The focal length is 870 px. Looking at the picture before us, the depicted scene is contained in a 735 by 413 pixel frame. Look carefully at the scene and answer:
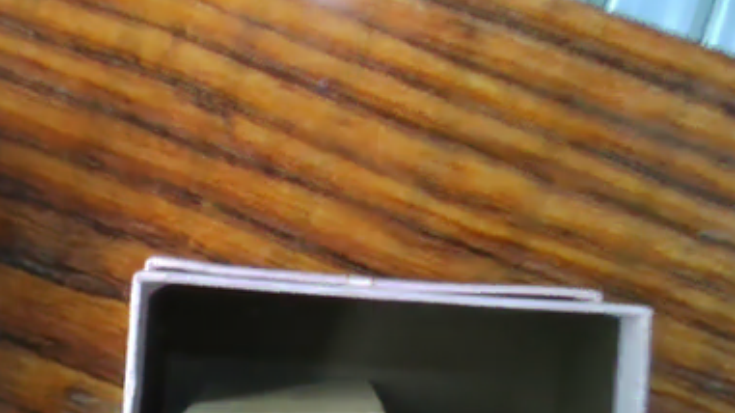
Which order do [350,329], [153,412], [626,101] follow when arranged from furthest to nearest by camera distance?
[626,101] → [350,329] → [153,412]

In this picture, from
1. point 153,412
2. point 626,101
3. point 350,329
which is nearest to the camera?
point 153,412

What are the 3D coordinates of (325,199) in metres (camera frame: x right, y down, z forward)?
(-0.015, -0.002, 0.308)

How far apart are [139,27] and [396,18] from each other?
0.299ft

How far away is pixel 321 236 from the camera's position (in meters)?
0.31

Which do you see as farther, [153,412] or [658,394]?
[658,394]

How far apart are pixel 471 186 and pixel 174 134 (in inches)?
4.21

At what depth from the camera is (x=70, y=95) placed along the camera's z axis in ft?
0.99

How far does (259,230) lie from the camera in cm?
30.5

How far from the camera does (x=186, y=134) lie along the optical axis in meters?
0.30

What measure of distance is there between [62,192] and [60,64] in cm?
4.5

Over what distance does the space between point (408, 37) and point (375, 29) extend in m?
0.01

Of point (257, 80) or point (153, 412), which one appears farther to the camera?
point (257, 80)

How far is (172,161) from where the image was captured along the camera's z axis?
0.30 metres

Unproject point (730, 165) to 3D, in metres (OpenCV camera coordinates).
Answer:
(0.129, -0.015, 0.323)

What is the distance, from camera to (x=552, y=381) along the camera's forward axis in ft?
0.99

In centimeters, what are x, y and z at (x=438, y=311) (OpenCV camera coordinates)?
(2.4, 3.6, 30.2)

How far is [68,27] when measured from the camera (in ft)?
0.99

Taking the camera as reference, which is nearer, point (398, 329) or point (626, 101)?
point (398, 329)

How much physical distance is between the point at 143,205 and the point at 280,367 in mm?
74

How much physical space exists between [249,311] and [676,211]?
6.11 inches

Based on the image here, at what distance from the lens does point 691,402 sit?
1.039ft

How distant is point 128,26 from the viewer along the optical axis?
0.998 ft
